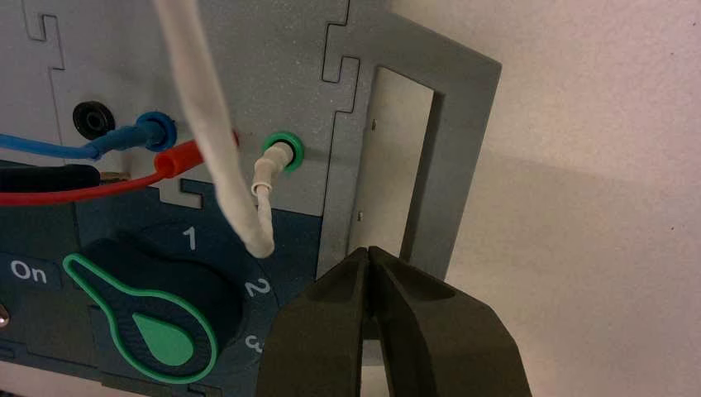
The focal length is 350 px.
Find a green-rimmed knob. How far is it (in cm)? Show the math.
Pixel: (169, 302)
Endpoints: (77, 254), (219, 349)
Apparent size = √((219 − 77)² + (349 − 254)²) = 171 px
Physical size ≈ 5.9 cm
Depth = focal length × physical size / apparent size = 350 × 5.9 / 171 = 12.1 cm
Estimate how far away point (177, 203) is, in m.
0.130
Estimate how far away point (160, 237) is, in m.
0.136
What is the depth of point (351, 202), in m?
0.121
